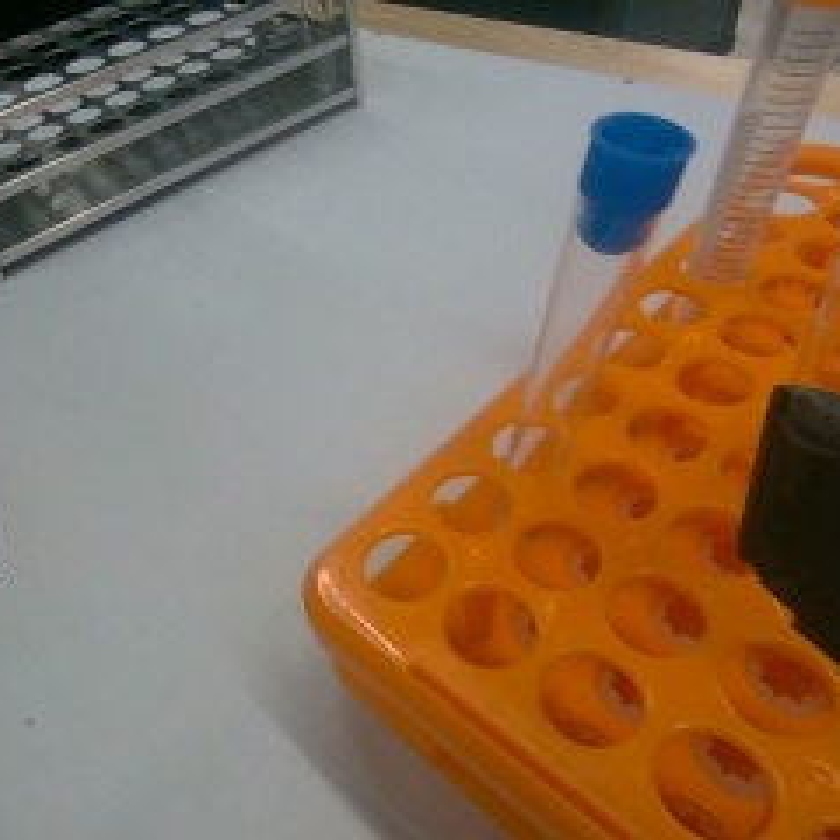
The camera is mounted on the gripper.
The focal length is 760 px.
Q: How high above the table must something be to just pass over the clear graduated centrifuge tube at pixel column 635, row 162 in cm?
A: 12.7 cm
